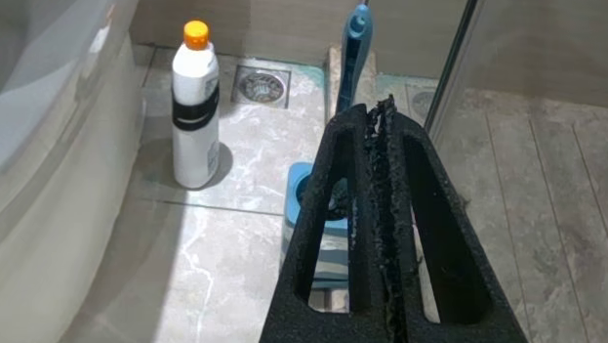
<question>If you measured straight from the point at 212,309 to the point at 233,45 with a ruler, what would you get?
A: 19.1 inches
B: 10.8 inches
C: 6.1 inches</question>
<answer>A: 19.1 inches</answer>
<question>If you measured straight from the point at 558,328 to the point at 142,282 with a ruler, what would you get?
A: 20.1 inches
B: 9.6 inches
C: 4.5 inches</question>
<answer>A: 20.1 inches</answer>
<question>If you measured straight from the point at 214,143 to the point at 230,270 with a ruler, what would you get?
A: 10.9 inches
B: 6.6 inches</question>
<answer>B: 6.6 inches</answer>
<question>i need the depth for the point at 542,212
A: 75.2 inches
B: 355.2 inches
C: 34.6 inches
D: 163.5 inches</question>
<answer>C: 34.6 inches</answer>
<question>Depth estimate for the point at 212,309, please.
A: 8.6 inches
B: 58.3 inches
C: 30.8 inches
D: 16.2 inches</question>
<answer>C: 30.8 inches</answer>
